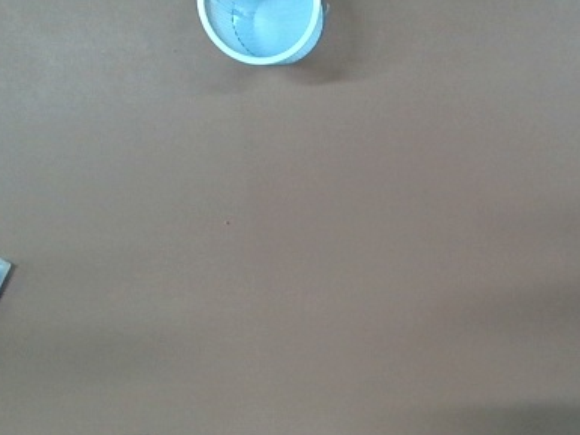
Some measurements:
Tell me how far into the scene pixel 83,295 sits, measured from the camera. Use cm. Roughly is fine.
61 centimeters
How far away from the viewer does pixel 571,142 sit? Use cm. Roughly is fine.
52 centimeters
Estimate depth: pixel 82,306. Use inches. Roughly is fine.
24 inches
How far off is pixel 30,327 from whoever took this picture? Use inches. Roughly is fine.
25 inches
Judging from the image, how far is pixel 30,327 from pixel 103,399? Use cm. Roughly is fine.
10 centimeters
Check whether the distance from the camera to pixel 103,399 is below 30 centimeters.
No
